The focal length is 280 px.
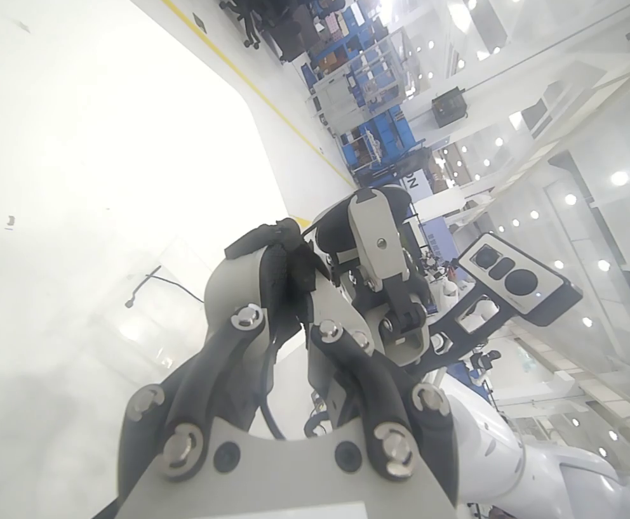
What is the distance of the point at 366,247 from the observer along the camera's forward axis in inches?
6.47

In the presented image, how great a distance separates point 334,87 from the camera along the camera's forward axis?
15.786ft

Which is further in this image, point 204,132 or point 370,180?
point 370,180

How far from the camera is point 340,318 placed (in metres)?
0.101

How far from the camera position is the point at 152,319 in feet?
0.866

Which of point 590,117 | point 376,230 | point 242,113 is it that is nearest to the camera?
point 376,230

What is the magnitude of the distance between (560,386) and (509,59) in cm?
591.7

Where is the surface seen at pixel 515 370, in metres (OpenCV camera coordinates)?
(4.017, 2.241, 6.114)

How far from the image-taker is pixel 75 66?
278 millimetres

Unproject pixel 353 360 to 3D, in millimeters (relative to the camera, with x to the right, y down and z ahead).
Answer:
(11, 29, 84)

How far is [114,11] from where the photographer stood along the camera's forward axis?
36.3cm

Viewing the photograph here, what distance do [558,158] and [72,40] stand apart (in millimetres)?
7269

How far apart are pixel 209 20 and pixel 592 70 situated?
17.252ft

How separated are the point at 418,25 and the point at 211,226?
6.652m

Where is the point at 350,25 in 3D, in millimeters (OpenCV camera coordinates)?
(564, -3973, 4792)

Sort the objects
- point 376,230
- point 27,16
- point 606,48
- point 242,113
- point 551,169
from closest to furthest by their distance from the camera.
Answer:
point 376,230 → point 27,16 → point 242,113 → point 606,48 → point 551,169

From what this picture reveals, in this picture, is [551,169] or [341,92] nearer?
[341,92]

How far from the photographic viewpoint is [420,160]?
5.610 m

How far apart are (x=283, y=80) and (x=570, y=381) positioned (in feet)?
24.012

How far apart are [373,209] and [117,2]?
0.504 meters

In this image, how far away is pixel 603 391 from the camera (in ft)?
17.999

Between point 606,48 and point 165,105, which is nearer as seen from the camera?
point 165,105

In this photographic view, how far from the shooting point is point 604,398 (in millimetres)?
5404
